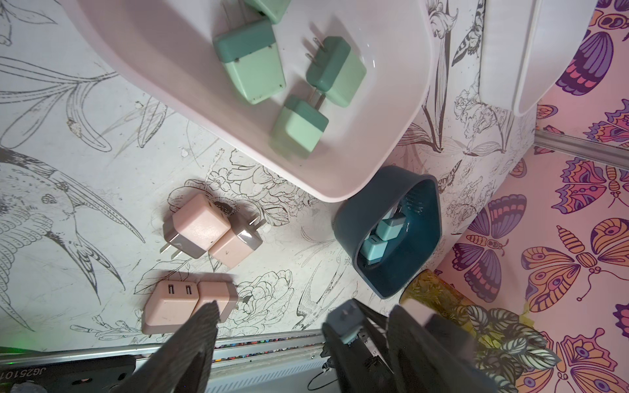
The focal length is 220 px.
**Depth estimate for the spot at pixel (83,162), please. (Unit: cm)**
15.9

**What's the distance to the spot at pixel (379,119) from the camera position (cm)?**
24.6

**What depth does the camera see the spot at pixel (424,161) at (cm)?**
40.0

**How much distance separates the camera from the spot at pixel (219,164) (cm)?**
21.2

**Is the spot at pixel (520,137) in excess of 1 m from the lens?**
No

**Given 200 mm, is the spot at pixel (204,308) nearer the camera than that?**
Yes

